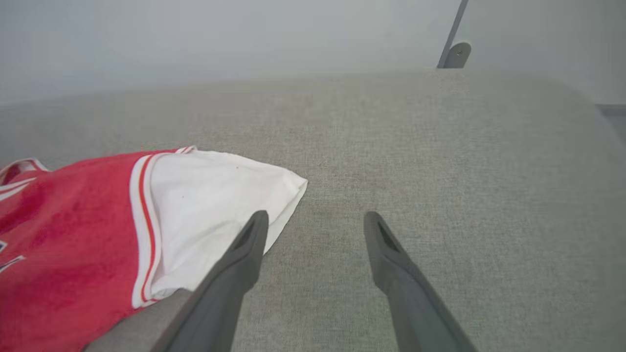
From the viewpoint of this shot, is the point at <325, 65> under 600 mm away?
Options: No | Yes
Yes
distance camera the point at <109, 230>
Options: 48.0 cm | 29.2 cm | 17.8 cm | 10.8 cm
17.8 cm
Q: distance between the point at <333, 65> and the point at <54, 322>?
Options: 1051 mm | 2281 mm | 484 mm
484 mm
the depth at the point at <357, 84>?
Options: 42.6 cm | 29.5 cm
29.5 cm
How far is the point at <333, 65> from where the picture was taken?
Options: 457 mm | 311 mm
457 mm
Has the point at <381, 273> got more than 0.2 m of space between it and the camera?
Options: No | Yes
No
